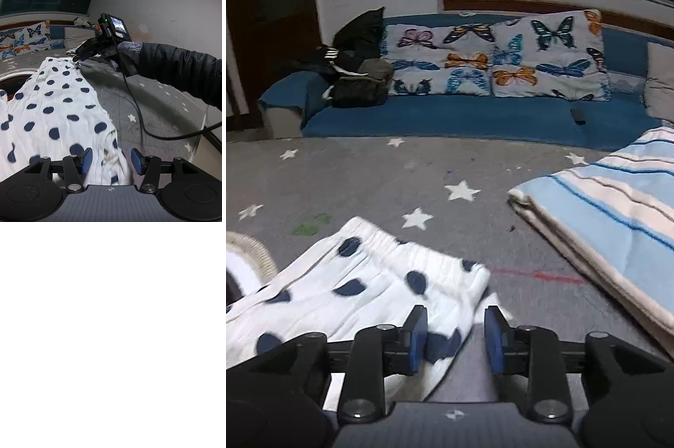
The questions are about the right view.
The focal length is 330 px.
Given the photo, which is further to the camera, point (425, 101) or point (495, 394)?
point (425, 101)

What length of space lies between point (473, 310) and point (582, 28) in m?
1.616

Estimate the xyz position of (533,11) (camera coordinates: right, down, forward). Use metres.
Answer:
(0.493, -1.283, 1.623)

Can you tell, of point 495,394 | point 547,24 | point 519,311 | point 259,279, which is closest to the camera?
point 495,394

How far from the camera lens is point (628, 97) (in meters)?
1.423

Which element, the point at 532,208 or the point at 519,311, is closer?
the point at 519,311

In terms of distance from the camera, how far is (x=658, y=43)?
1.264 meters

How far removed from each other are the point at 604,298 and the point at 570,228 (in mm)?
52

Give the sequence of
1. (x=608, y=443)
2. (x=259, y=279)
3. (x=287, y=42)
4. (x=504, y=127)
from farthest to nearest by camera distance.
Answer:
1. (x=287, y=42)
2. (x=504, y=127)
3. (x=259, y=279)
4. (x=608, y=443)

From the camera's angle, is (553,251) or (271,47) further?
(271,47)

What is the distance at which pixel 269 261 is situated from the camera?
229 mm

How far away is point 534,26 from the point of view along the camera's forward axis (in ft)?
4.391

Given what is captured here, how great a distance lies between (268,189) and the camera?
307mm

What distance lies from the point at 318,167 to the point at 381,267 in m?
0.181

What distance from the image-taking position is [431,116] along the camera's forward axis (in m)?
1.211

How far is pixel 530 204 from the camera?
0.239m

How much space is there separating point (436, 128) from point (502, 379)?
1062 mm

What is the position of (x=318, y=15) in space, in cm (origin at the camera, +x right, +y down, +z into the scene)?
(-83.5, -132.8, 164.7)

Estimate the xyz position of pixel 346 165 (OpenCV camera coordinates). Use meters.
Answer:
(-0.109, -0.062, 0.331)

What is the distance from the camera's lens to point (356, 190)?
0.293 m

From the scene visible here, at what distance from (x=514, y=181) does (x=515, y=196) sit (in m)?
0.044

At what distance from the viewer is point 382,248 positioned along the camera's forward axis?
0.220 meters

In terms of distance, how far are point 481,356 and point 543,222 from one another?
0.366 ft
